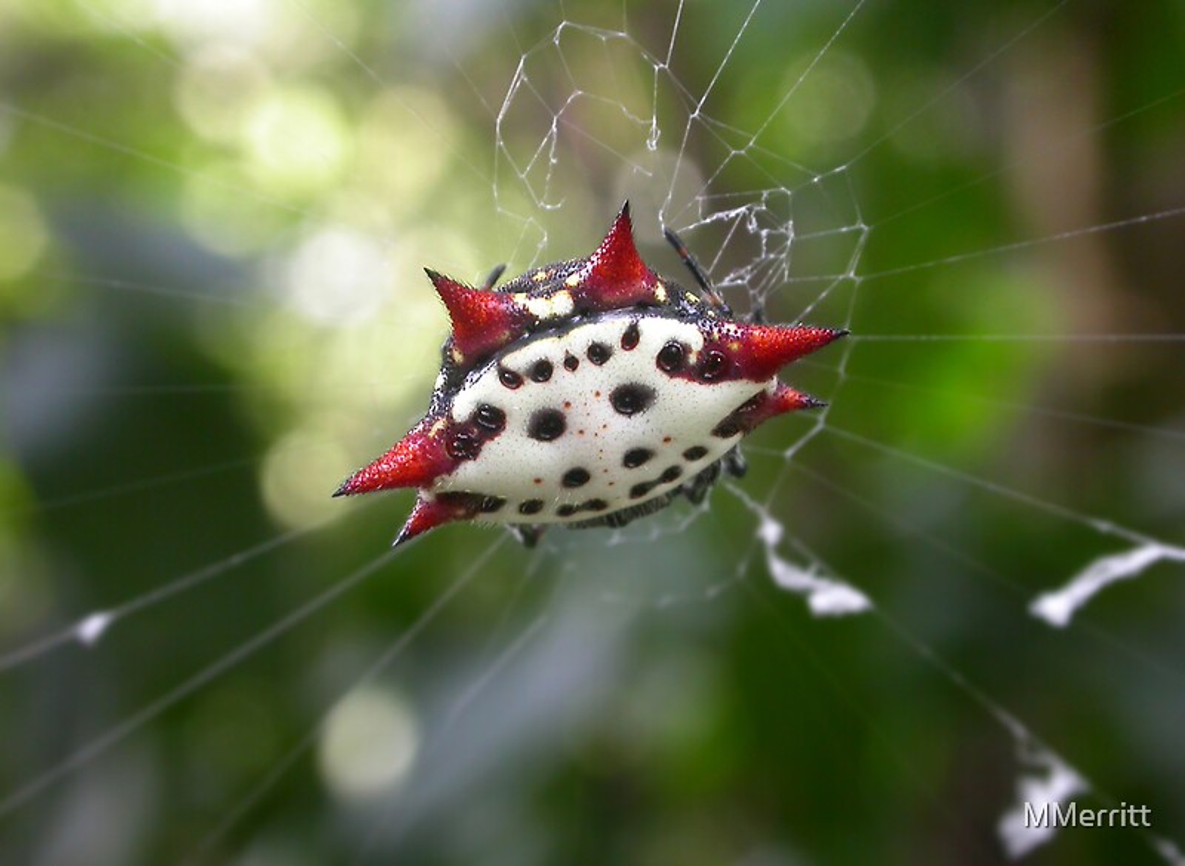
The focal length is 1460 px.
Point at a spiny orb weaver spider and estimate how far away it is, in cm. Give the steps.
Position in the image: (588, 397)
Endpoints: (335, 495), (842, 330)
Span in pixels = sqrt((842 - 335)^2 + (495 - 330)^2) = 533 px
Real span: about 1.2 cm
Depth = focal length * real span / span in pixels = 1460 * 1.2 / 533 = 3.3 cm
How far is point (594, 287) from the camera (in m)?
0.03
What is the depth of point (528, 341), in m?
0.03
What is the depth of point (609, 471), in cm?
3.2
